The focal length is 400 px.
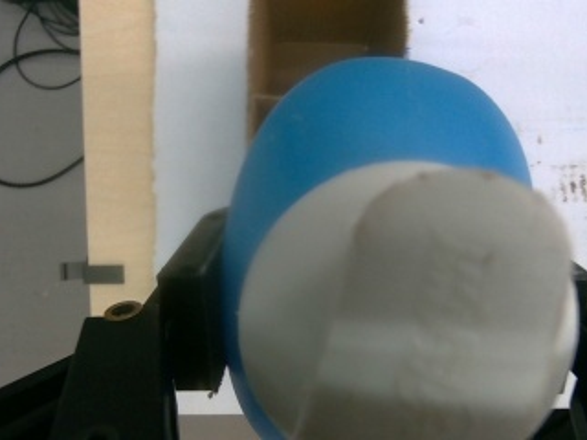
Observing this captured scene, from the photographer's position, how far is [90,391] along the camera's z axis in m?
0.059

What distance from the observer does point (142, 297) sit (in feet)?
1.459

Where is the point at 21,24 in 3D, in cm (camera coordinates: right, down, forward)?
(-72.1, -51.9, 108.9)

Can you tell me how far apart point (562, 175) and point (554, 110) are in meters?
0.067

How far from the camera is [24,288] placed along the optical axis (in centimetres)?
111.2

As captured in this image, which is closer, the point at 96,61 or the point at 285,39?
the point at 285,39

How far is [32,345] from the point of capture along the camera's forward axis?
1119 mm

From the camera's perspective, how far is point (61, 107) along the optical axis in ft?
3.584

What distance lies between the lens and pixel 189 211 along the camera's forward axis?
0.424m

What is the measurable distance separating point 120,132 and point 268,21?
20.8 centimetres

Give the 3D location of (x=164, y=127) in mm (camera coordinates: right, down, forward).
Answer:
(-135, -97, 423)

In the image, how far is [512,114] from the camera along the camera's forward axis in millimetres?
400

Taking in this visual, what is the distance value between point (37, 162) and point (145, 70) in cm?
85.2

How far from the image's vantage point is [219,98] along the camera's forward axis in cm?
41.8

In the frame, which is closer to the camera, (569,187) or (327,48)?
(327,48)

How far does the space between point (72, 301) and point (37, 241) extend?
0.188m

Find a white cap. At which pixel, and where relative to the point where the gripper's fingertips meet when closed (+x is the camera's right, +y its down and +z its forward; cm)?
[437,303], offset (0.6, 0.5, -5.5)

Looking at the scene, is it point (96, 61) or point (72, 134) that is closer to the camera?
point (96, 61)
